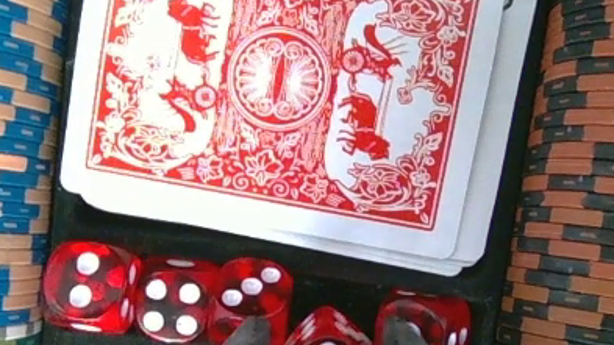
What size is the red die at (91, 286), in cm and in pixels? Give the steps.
True span: about 2.0 cm
Edge pixels: (43, 279), (134, 293)
Span in the image = sqrt((134 - 43)^2 + (293 - 279)^2) = 92 px
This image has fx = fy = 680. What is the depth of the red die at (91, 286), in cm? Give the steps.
Distance = focal length * true span / span in the image = 680 * 2.0 / 92 = 14.8 cm
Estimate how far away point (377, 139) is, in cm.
14.1
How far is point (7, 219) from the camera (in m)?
0.139
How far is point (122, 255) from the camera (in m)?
0.145
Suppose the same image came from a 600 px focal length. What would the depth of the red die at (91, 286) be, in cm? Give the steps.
Distance = focal length * true span / span in the image = 600 * 2.0 / 92 = 13.0 cm
